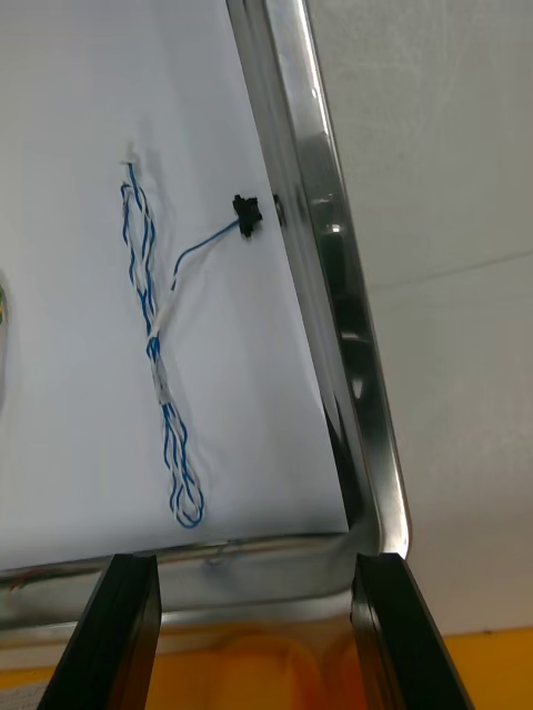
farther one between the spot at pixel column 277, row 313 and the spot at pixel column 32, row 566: The spot at pixel column 32, row 566
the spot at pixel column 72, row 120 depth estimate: 16 cm
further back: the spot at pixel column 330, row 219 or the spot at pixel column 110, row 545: The spot at pixel column 110, row 545
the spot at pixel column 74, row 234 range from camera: 17 cm
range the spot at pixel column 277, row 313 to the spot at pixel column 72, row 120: 11 cm
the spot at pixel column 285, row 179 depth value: 15 cm
